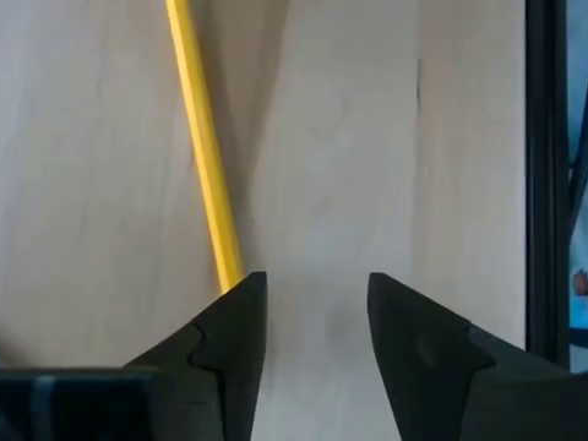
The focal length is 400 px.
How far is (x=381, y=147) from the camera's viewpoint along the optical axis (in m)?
0.15

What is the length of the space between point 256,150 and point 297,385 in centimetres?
8.1

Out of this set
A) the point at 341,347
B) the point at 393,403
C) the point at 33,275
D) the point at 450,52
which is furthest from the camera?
the point at 450,52

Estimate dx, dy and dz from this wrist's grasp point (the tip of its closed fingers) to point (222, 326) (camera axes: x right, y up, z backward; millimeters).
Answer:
(-21, 1, 38)

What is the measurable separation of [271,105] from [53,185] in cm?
7.4

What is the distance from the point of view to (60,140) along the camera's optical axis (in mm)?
119

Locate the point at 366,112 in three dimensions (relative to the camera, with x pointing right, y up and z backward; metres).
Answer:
(0.027, 0.040, -0.147)

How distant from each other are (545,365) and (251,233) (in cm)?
9.1

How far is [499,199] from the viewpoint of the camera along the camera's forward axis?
0.525 feet

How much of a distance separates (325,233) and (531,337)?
9.6cm

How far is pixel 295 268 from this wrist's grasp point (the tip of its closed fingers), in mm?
28

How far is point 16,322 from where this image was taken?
11.2cm

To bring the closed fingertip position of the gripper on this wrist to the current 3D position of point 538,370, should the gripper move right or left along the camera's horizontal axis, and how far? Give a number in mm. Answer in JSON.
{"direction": "right", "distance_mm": 27}

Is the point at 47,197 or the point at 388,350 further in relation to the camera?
the point at 47,197

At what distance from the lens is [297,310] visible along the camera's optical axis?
0.442ft

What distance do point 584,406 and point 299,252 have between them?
101 millimetres

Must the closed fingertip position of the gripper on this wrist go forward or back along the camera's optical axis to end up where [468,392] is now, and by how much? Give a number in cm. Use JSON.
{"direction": "back", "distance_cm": 5.0}

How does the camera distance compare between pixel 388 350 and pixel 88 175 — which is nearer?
pixel 388 350

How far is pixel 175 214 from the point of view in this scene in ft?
0.41

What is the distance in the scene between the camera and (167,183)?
0.13m

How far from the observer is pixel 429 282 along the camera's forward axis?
14.9cm

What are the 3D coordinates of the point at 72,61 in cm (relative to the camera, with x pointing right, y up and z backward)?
(-6.9, 4.9, -12.2)

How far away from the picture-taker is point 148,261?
0.405ft

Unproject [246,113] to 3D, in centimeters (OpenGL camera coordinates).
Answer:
(-1.6, 3.6, -13.5)

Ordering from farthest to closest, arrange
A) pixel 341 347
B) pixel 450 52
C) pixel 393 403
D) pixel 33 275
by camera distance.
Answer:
pixel 450 52 → pixel 341 347 → pixel 33 275 → pixel 393 403

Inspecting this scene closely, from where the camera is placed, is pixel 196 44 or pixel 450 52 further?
pixel 450 52

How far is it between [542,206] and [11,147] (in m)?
0.19
